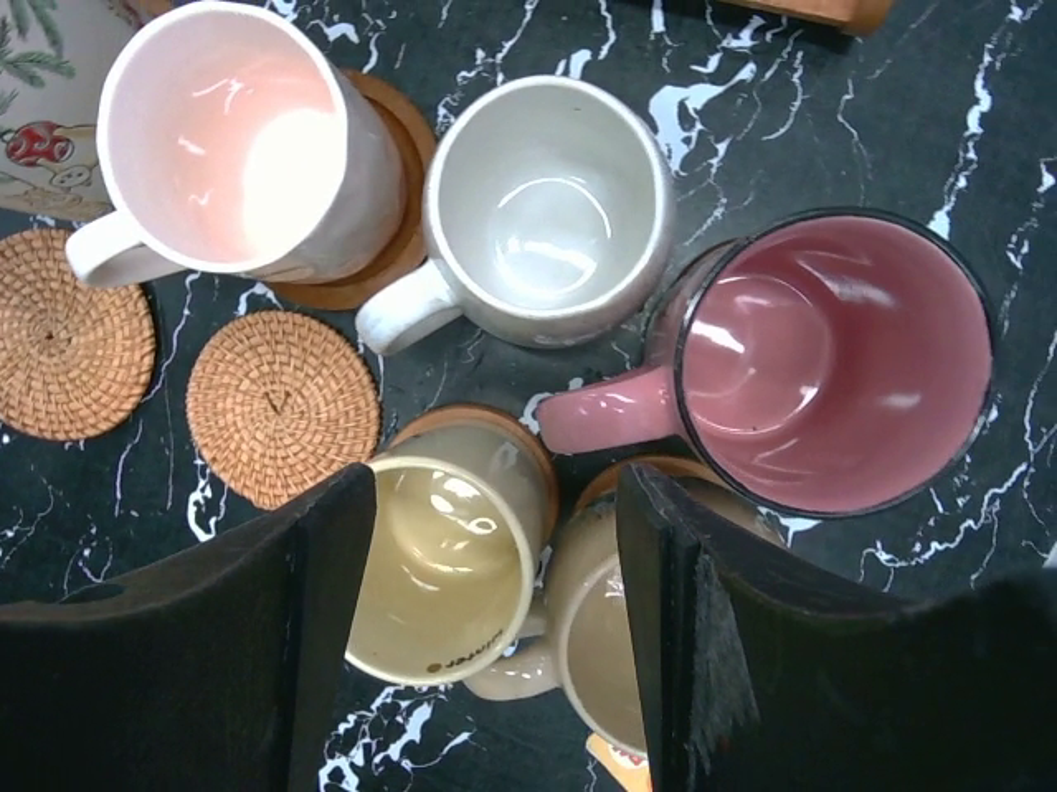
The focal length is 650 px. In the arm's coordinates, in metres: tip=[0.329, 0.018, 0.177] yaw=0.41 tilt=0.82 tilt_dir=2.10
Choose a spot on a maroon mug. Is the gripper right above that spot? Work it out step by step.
Maroon mug: pixel (820, 355)
Spot straight below the gripper: (545, 412)
Offset right in the image: about 0.121 m
Offset up in the image: about 0.028 m
Image right, in the arm's axes = (cos(yaw), sin(yaw)) = (cos(0.41), sin(0.41)) = (0.917, 0.399)
Image up, in the arm's axes = (-sin(yaw), cos(yaw)) = (-0.399, 0.917)
Move = offset right * image right + offset up * image up = 0.121 * (0.917, 0.399) + 0.028 * (-0.399, 0.917) = (0.100, 0.074) m
Target = tip + move = (0.329, 0.018) + (0.100, 0.074) = (0.429, 0.092) m
Length of the move = sqrt(0.100^2 + 0.074^2) = 0.124 m
Lined up (within 0.02 m)? 0.124 >= 0.02, so no
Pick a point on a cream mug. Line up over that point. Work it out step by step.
Cream mug: pixel (251, 165)
Spot straight below the gripper: (545, 412)
Offset right in the image: about -0.120 m
Offset up in the image: about 0.106 m
Image right, in the arm's axes = (cos(yaw), sin(yaw)) = (cos(0.41), sin(0.41)) = (0.917, 0.399)
Image up, in the arm's axes = (-sin(yaw), cos(yaw)) = (-0.399, 0.917)
Move = offset right * image right + offset up * image up = -0.120 * (0.917, 0.399) + 0.106 * (-0.399, 0.917) = (-0.152, 0.049) m
Target = tip + move = (0.329, 0.018) + (-0.152, 0.049) = (0.177, 0.067) m
Length of the move = sqrt((-0.152)^2 + 0.049^2) = 0.160 m
Already lined up (within 0.02 m)? 0.160 >= 0.02, so no
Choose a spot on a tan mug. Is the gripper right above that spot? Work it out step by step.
Tan mug: pixel (582, 655)
Spot straight below the gripper: (545, 412)
Offset right in the image: about 0.020 m
Offset up in the image: about -0.086 m
Image right, in the arm's axes = (cos(yaw), sin(yaw)) = (cos(0.41), sin(0.41)) = (0.917, 0.399)
Image up, in the arm's axes = (-sin(yaw), cos(yaw)) = (-0.399, 0.917)
Move = offset right * image right + offset up * image up = 0.020 * (0.917, 0.399) + (-0.086) * (-0.399, 0.917) = (0.053, -0.071) m
Target = tip + move = (0.329, 0.018) + (0.053, -0.071) = (0.382, -0.053) m
Length of the move = sqrt(0.053^2 + (-0.071)^2) = 0.089 m
Lined up (within 0.02 m)? 0.089 >= 0.02, so no
